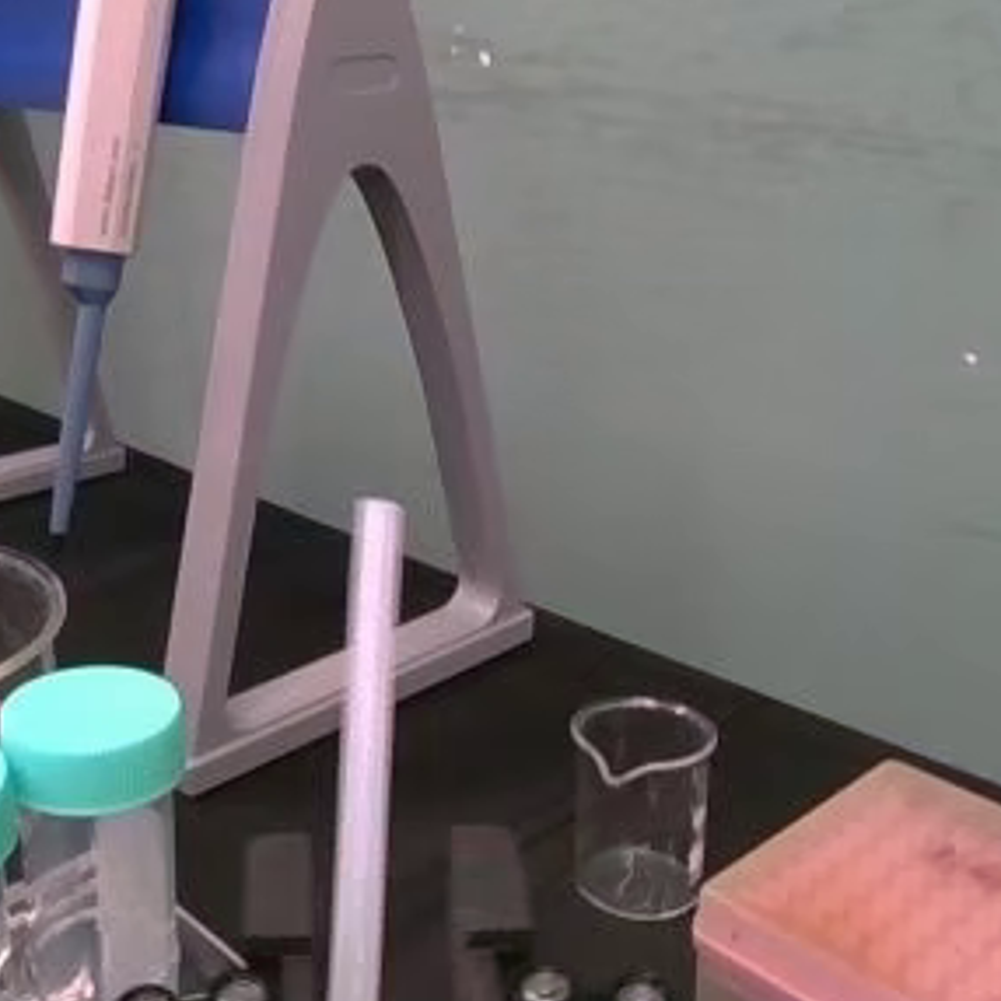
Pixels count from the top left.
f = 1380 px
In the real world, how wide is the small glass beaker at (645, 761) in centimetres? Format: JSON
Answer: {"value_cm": 3.3}
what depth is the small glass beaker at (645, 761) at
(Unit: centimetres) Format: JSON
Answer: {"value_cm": 39.3}
